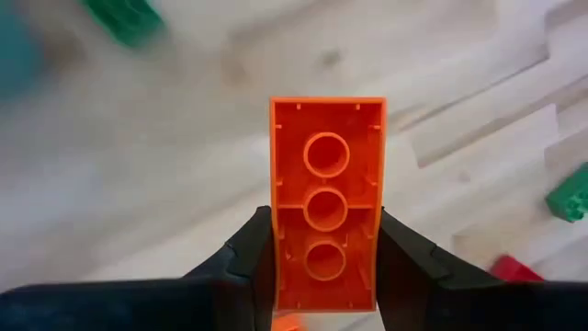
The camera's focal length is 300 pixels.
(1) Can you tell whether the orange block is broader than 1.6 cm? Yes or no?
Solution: yes
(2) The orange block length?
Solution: 6.2 cm
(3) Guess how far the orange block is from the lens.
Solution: 8.7 cm
